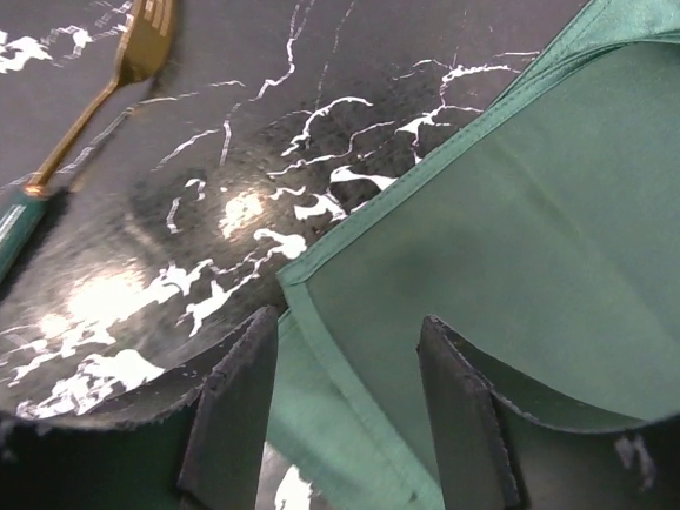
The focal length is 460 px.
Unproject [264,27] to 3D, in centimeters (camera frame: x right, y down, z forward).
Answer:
(-3.0, -8.9, 18.1)

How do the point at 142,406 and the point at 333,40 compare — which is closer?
the point at 142,406

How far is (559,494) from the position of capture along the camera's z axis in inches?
2.12

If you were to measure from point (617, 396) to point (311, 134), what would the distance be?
165 millimetres

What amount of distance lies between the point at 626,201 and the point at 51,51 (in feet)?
0.772

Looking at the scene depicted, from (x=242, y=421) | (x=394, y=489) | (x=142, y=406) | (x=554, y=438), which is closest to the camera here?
(x=554, y=438)

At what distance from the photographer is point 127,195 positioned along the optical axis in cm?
17.9

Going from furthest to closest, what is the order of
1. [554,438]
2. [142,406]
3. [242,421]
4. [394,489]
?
[394,489] → [242,421] → [142,406] → [554,438]

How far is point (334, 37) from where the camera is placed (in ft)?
0.597

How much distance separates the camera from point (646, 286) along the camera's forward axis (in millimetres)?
186

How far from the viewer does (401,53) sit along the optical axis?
18.3cm

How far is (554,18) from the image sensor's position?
18.5cm

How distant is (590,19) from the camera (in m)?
0.184

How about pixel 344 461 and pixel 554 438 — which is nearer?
pixel 554 438

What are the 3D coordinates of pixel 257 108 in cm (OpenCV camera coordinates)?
(-3.2, -5.7, 18.1)

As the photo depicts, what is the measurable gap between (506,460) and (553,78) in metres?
0.168

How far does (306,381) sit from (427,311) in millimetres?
55

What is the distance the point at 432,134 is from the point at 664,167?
0.318 feet

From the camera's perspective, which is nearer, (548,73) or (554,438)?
(554,438)

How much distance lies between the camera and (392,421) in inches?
7.20

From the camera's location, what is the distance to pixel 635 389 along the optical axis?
0.186 metres

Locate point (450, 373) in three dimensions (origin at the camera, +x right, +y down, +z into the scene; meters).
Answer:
(0.024, 0.026, 0.099)

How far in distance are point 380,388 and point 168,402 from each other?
0.386 feet
